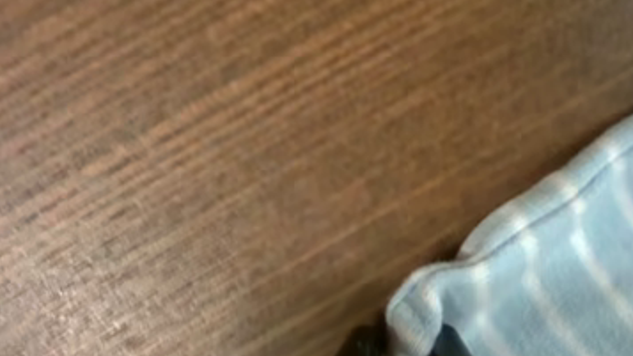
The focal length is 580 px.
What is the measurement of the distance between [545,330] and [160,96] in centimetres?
7.9

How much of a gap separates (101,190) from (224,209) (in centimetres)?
2.1

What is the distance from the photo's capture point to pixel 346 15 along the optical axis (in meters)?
0.102

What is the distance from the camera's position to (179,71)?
10.5 cm

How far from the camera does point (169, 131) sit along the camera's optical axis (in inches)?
4.15

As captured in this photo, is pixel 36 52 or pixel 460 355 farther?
pixel 36 52

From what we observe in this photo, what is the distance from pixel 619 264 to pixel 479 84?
1.60 inches

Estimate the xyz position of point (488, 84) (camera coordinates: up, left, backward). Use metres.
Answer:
(0.017, -0.031, -0.099)

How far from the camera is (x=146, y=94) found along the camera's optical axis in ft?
0.347

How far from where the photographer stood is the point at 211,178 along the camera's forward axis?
0.105 metres

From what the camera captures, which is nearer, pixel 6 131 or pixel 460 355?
pixel 460 355

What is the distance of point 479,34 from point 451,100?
0.042 feet

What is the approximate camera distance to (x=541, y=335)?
0.320 ft

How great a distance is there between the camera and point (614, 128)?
9.6 cm

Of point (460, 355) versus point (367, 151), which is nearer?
point (460, 355)

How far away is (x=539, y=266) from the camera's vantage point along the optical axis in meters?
0.097

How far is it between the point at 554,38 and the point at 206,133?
0.211 feet

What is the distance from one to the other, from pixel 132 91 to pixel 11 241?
0.033m

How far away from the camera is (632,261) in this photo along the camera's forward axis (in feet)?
0.312

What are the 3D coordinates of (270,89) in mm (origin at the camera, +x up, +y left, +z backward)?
(16, 8, -103)

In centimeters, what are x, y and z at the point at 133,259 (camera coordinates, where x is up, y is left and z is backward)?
(-1.4, 3.1, -10.7)
